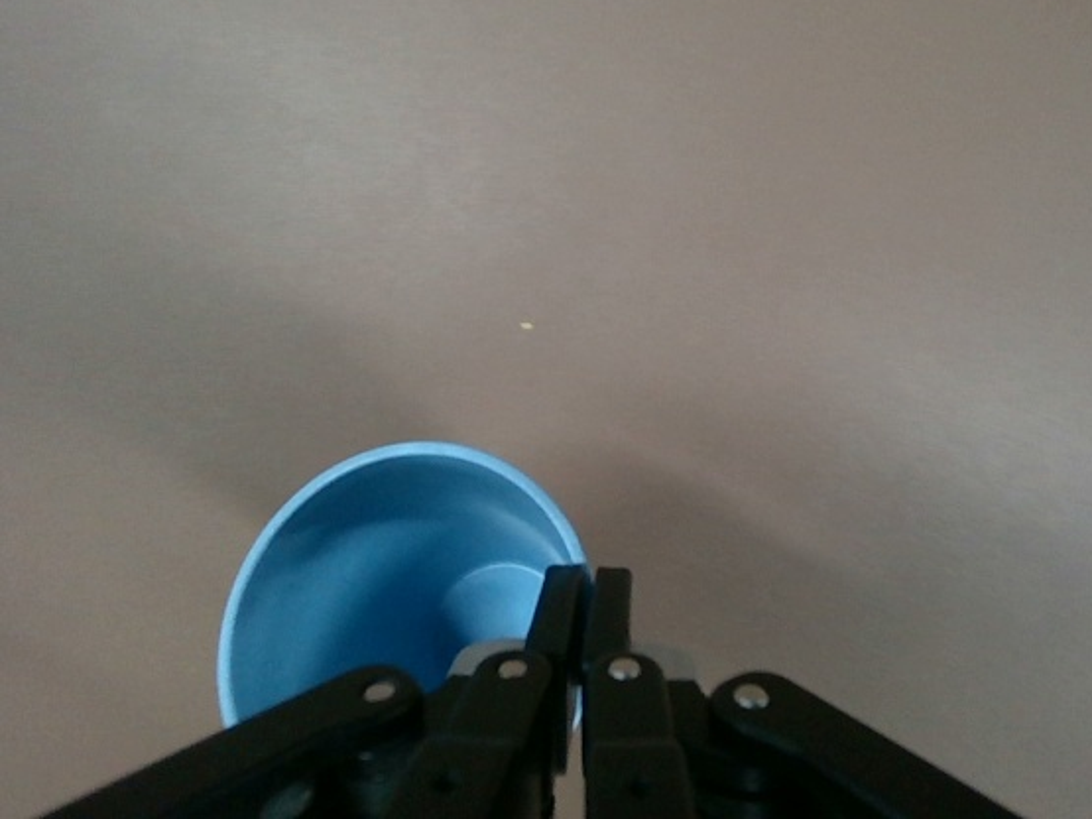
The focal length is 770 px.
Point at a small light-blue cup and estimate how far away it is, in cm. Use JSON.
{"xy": [408, 558], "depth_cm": 20.4}
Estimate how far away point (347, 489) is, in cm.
17.2
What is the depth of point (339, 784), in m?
0.106
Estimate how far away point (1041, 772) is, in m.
0.332
